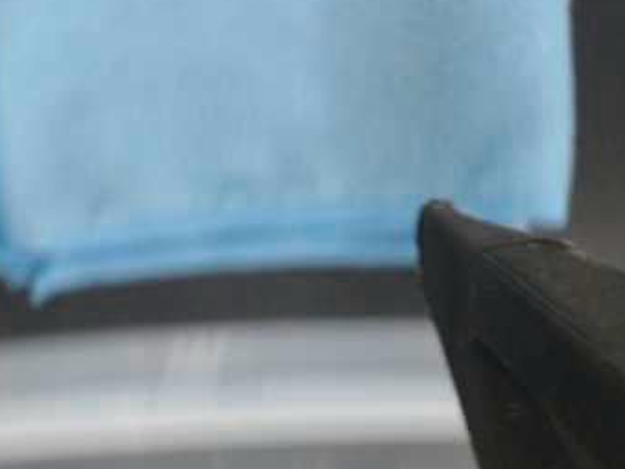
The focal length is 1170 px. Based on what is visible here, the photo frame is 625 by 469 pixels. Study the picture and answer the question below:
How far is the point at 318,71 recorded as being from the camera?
0.278m

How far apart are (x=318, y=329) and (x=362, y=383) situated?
18 mm

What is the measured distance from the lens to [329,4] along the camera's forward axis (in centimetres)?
27.5

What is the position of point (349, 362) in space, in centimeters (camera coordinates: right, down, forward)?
(0.9, 3.3, 30.2)

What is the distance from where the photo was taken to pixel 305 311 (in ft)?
0.981

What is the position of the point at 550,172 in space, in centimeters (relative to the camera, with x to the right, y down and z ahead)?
(5.7, -1.5, 28.6)

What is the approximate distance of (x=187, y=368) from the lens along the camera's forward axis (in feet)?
0.992

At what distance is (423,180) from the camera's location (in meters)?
0.284

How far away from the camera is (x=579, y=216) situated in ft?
0.975

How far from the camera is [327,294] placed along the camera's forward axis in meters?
0.298

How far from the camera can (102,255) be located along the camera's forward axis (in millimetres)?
288

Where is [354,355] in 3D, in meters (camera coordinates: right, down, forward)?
(0.011, 0.031, 0.302)

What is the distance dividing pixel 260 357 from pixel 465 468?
61 mm

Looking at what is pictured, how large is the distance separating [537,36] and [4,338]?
0.502ft

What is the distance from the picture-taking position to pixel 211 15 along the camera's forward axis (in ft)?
0.901

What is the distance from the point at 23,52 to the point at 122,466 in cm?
11.1

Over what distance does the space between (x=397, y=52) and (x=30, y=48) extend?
0.087 meters

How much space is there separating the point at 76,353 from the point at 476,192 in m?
0.109
